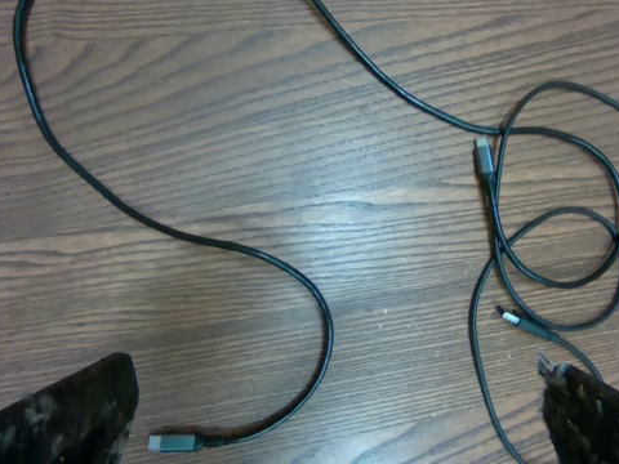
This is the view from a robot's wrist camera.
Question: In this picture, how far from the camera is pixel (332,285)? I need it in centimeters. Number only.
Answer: 28.7

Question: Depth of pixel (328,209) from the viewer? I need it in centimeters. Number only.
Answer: 29.0

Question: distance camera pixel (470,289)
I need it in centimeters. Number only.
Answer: 29.3

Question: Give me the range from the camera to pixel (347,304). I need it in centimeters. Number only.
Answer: 28.7

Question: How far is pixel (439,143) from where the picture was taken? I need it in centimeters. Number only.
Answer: 29.9

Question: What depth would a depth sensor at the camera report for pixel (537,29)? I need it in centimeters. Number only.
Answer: 31.0

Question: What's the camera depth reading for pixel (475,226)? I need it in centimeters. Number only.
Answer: 29.6

